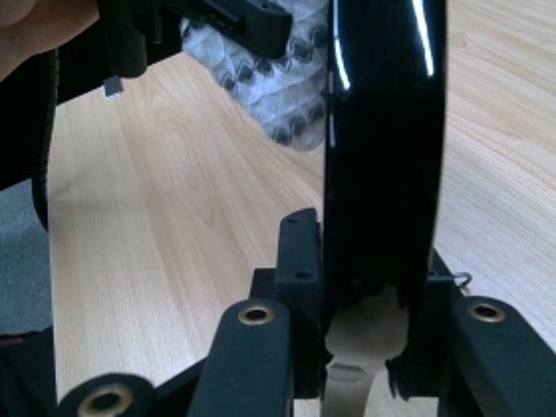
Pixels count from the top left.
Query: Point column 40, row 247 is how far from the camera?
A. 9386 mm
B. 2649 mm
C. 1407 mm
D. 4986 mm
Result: C.
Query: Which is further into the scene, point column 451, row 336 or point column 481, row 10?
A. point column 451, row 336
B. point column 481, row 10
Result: B.
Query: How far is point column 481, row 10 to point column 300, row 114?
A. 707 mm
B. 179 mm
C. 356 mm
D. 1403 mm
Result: C.
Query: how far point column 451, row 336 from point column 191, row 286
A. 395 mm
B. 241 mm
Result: B.
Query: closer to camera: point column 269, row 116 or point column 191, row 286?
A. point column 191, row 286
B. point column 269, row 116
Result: B.
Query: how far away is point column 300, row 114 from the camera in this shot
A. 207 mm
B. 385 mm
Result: A.
